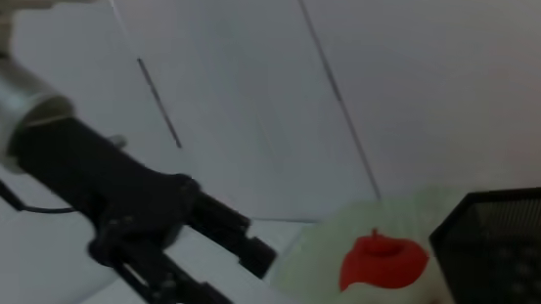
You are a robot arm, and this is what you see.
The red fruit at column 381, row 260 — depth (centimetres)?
I'd say 50.1 cm.
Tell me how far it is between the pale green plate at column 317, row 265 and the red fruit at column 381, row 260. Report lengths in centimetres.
Close to 10.2 cm.
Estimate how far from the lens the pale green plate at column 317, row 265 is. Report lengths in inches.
Somewhere near 23.3 in.
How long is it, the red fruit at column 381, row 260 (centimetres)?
Roughly 7.4 cm.
